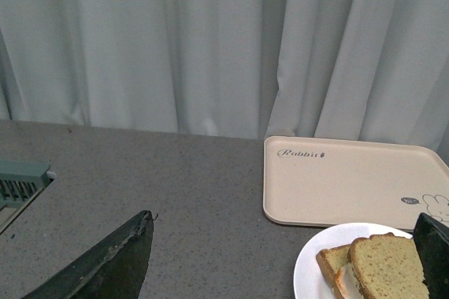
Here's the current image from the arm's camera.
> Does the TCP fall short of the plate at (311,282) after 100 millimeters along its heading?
yes
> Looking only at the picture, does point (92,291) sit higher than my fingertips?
No.
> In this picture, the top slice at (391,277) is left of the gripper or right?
Confirmed: right.
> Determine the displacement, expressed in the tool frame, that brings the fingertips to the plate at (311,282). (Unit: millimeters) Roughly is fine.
Measured from the fingertips in the gripper's frame, the plate at (311,282) lies 61 millimeters to the right, 243 millimeters down and 175 millimeters forward.
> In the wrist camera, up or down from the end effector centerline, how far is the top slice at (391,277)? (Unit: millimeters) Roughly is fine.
Offset is 206 millimeters down.
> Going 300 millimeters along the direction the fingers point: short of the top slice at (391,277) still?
no
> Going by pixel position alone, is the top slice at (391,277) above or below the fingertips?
The top slice at (391,277) appears below the fingertips in the photo.
